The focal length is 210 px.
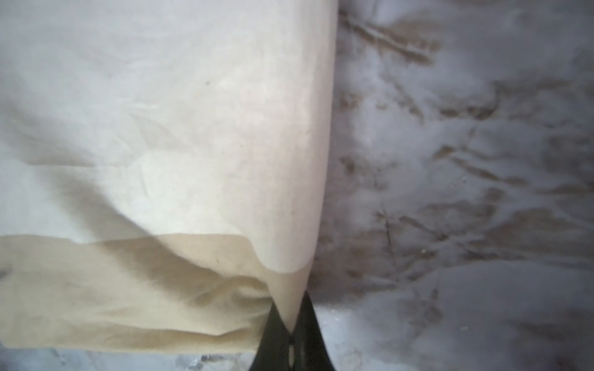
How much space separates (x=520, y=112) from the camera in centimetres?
6.8

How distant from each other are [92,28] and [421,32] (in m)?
0.112

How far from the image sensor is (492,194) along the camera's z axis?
0.244 ft

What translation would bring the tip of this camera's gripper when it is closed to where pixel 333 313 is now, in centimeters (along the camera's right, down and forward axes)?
(1.8, 0.6, 0.3)

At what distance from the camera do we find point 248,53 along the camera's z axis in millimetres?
66

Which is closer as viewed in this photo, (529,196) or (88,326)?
(529,196)

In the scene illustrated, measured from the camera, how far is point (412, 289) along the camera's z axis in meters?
0.088

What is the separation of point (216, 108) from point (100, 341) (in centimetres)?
15.6

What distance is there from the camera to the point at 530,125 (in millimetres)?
68

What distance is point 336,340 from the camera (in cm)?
10.1

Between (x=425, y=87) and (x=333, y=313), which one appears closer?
(x=425, y=87)

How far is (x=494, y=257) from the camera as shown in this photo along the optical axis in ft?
0.258

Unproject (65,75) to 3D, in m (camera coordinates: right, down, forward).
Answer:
(-0.085, -0.038, 0.078)

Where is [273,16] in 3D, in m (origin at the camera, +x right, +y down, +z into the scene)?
(-0.006, -0.049, 0.064)

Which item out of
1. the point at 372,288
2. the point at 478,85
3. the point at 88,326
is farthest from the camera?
the point at 88,326

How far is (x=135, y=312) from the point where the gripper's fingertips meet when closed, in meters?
0.084

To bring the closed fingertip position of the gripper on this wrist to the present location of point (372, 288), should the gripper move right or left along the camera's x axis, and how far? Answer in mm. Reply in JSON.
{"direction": "right", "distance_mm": 34}

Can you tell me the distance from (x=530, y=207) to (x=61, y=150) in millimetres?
178

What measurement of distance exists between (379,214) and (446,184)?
25 millimetres

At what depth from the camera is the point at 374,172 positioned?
0.081m

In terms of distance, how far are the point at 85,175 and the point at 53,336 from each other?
129mm

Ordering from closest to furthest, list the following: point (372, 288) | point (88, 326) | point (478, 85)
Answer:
point (478, 85) → point (372, 288) → point (88, 326)

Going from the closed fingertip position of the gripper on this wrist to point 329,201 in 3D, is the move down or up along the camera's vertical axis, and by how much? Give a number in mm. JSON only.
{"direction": "up", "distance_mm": 44}

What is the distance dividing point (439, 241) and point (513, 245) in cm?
2.4

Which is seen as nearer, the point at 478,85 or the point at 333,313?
the point at 478,85

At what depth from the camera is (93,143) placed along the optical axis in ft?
0.267

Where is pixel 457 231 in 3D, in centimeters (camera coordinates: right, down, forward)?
(6.3, 1.7, 7.9)
